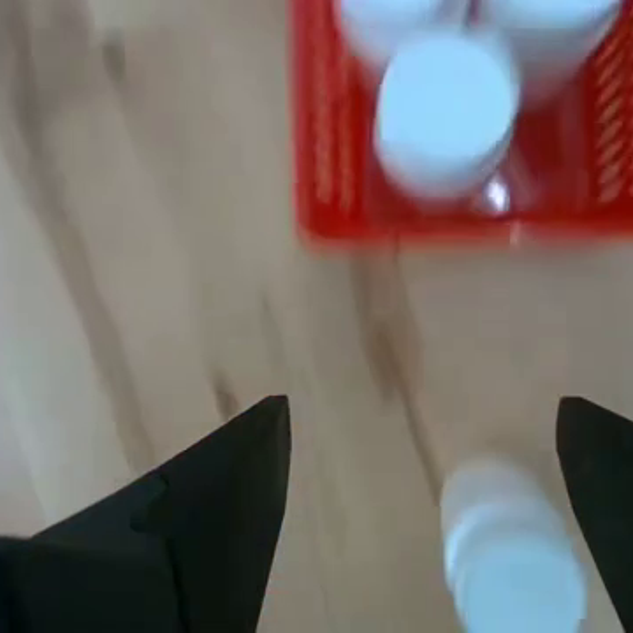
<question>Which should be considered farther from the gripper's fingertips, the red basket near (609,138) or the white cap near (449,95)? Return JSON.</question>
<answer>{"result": "red basket"}</answer>
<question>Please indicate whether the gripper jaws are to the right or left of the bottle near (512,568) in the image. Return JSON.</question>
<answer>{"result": "left"}</answer>
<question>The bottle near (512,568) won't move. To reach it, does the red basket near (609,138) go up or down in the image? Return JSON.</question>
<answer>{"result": "down"}</answer>
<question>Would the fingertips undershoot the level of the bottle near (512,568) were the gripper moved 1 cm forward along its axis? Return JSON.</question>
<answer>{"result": true}</answer>
